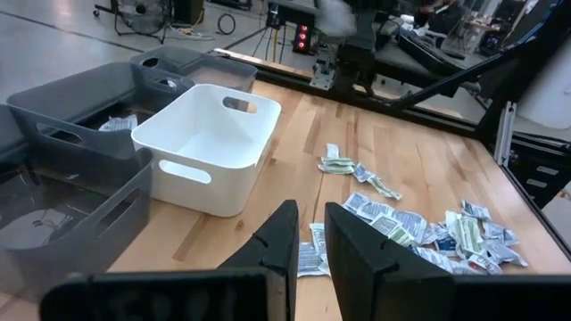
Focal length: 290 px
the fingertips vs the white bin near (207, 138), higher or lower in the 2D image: lower
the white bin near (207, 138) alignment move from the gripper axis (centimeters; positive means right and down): -14.6, 7.1
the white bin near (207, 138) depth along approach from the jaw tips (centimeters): 37.1
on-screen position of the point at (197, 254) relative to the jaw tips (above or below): below
